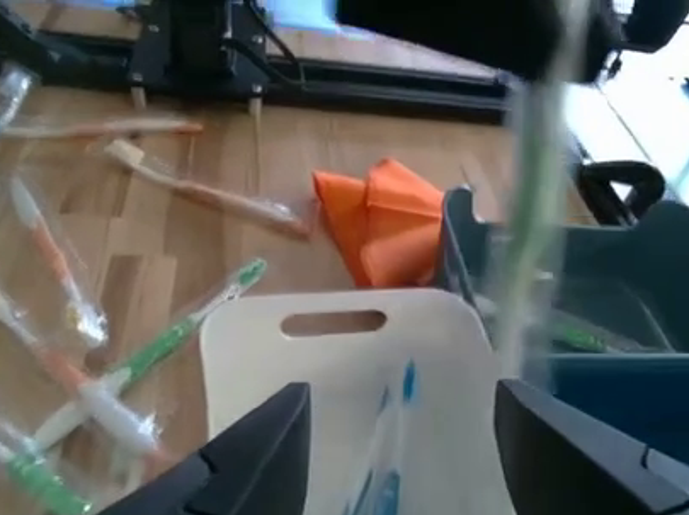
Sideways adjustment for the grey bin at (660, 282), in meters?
0.215 meters to the right
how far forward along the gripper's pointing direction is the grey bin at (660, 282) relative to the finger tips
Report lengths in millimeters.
295 millimeters
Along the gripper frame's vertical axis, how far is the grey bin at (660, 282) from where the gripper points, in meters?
0.072 meters down
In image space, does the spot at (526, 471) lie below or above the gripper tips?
below
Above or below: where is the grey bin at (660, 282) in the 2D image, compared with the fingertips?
above
